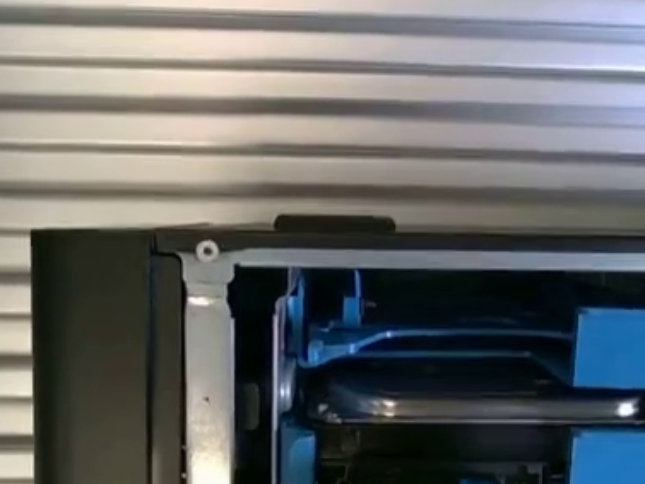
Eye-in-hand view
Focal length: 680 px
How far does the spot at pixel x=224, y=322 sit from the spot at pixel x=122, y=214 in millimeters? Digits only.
192
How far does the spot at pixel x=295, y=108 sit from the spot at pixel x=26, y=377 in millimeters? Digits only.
183
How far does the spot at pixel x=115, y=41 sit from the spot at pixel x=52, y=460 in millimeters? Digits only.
225
